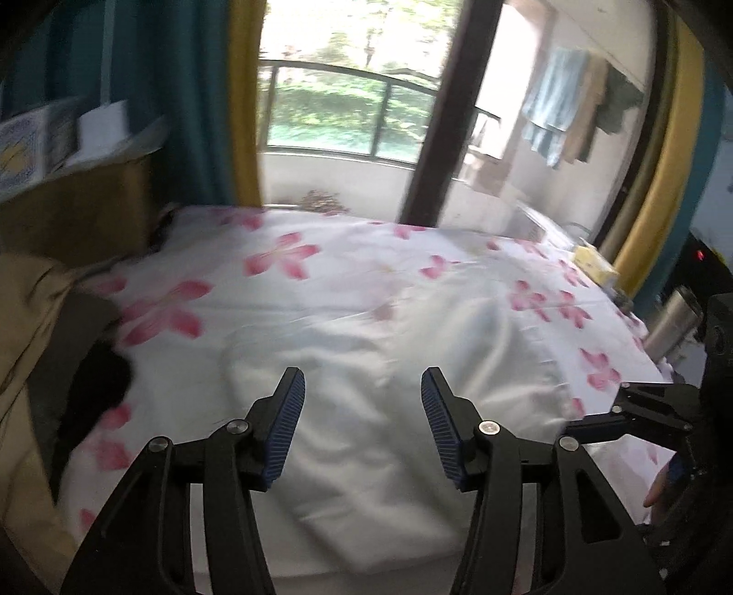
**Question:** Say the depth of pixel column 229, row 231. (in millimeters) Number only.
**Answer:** 352

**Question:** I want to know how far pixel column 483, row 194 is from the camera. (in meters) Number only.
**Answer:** 1.992

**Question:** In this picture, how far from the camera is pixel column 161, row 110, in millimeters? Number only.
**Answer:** 248

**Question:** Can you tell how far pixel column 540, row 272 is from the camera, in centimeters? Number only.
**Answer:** 48.2

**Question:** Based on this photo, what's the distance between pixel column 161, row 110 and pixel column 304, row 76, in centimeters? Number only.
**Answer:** 152.2

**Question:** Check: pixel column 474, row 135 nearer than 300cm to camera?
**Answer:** yes

